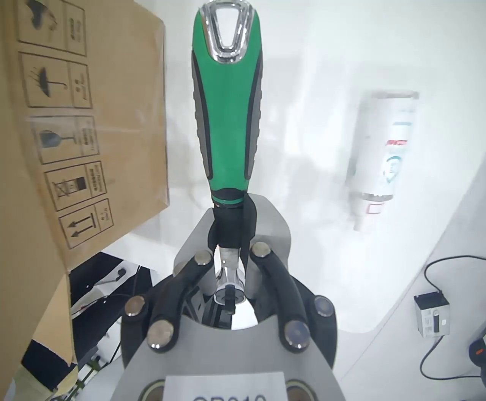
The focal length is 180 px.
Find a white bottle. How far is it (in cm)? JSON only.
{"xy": [381, 151], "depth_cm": 16.6}
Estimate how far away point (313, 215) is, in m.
0.242
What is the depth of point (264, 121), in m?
0.217
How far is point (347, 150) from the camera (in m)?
0.204
